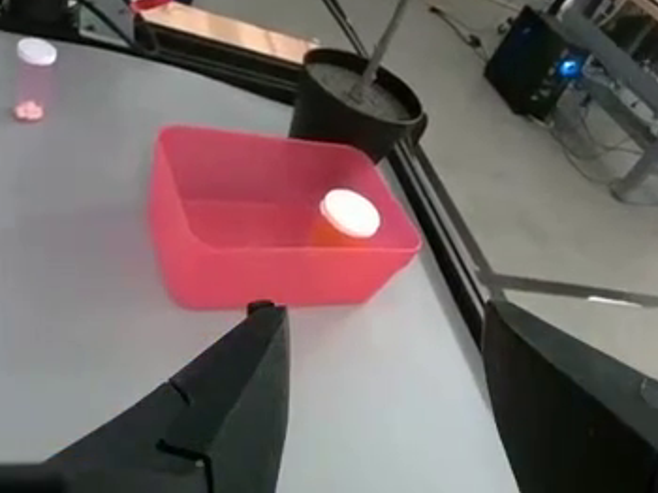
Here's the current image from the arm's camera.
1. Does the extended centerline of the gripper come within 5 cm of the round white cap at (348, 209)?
No.
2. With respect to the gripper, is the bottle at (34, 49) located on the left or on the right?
Left.
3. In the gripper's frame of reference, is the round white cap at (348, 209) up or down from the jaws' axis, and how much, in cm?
Down by 8.8 cm.
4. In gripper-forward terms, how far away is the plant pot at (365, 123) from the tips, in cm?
40.9 cm.
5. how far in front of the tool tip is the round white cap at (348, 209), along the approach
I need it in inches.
12.9 in.
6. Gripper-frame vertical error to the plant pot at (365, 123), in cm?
Down by 4.0 cm.
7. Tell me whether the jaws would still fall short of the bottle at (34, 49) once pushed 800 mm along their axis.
No.
